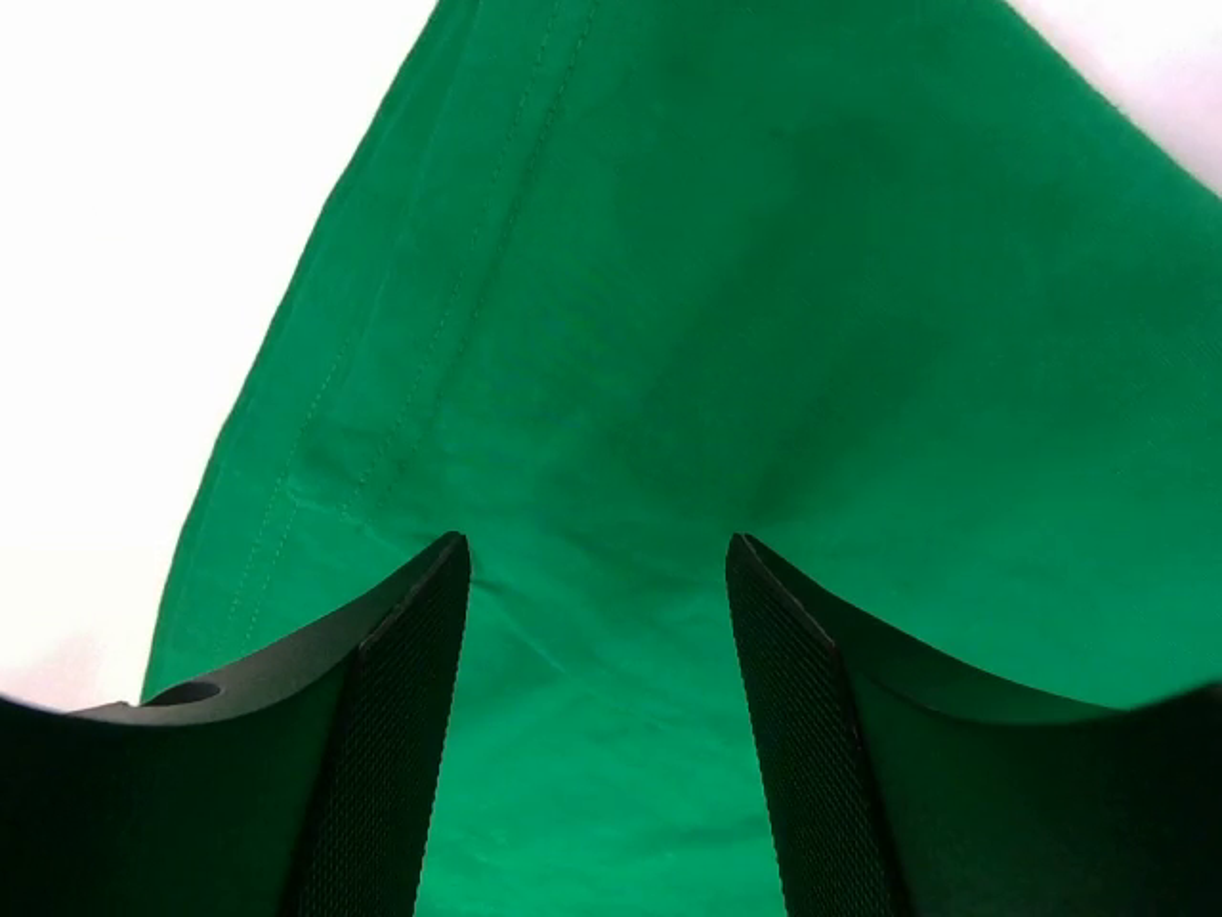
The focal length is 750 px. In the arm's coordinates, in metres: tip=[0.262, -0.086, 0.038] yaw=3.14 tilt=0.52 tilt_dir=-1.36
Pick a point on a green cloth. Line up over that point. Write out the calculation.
Green cloth: pixel (825, 277)
Spot straight below the gripper: (608, 508)
Gap right in the image ≈ 0.042 m
Gap up in the image ≈ 0.052 m
Image right, in the arm's axes = (cos(yaw), sin(yaw)) = (cos(3.14), sin(3.14)) = (-1.000, 0.002)
Image up, in the arm's axes = (-sin(yaw), cos(yaw)) = (-0.002, -1.000)
Move = gap right × image right + gap up × image up = 0.042 × (-1.000, 0.002) + 0.052 × (-0.002, -1.000) = (-0.042, -0.052) m
Goal = tip + move = (0.262, -0.086) + (-0.042, -0.052) = (0.220, -0.138) m
Distance to move = √((-0.042)² + (-0.052)²) = 0.067 m
Lined up to begin with (within 0.02 m)? 0.067 ≥ 0.02, so no
